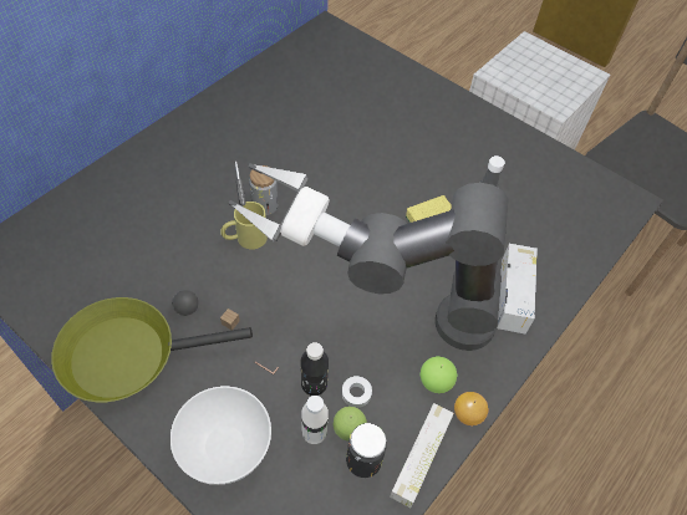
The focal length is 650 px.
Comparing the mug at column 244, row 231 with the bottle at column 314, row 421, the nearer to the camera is the bottle.
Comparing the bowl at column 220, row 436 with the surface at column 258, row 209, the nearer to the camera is the bowl at column 220, row 436.
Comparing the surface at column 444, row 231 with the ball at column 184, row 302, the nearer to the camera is the surface at column 444, row 231.
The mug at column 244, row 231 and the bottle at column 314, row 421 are fifty centimetres apart.
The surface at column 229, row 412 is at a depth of one hundred twenty-nine centimetres.
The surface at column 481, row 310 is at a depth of one hundred twenty-nine centimetres.
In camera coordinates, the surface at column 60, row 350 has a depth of one hundred thirty-three centimetres.
